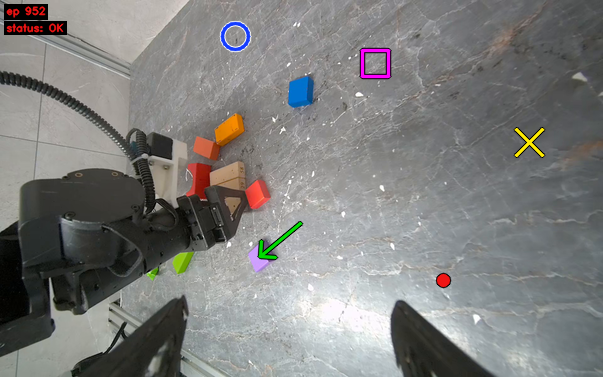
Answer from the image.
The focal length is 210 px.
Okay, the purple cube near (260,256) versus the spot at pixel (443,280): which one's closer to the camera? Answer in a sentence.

The nearer to the camera, of the purple cube near (260,256) and the spot at pixel (443,280), is the spot at pixel (443,280).

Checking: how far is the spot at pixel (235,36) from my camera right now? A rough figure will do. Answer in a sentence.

From where the picture was taken, the spot at pixel (235,36) is about 0.38 m away.

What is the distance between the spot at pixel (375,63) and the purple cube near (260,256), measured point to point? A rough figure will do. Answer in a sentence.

Measured in 3D, the distance from the spot at pixel (375,63) to the purple cube near (260,256) is 0.27 m.

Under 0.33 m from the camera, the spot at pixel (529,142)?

yes

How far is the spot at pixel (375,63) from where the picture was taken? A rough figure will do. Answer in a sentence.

The camera sees the spot at pixel (375,63) at a depth of 0.24 m.

